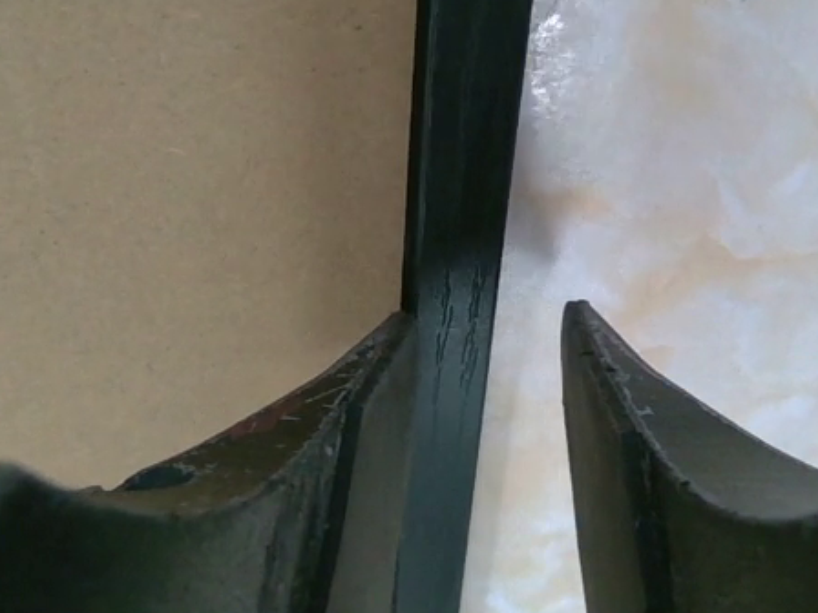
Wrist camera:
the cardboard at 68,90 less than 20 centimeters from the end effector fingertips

yes

